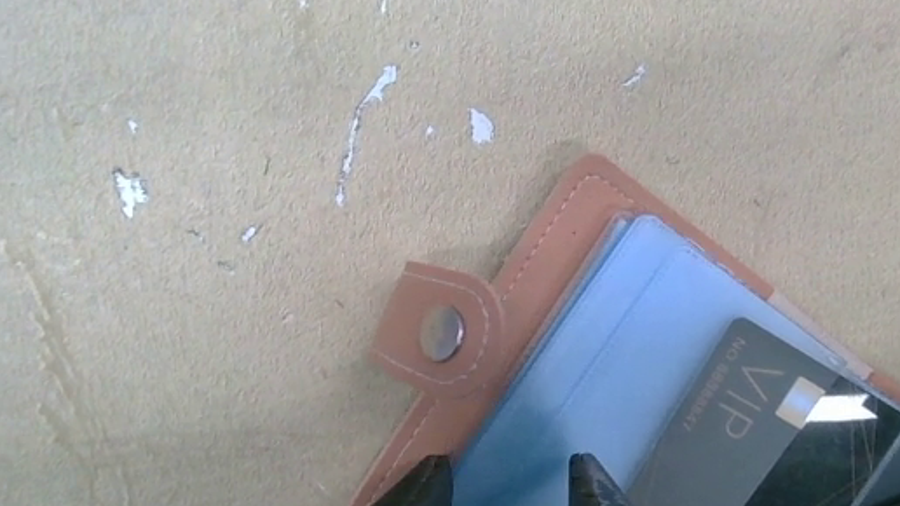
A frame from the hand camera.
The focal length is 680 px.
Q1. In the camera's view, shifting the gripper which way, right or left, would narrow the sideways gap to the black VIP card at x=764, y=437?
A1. right

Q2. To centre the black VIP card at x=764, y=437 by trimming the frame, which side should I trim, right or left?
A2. left

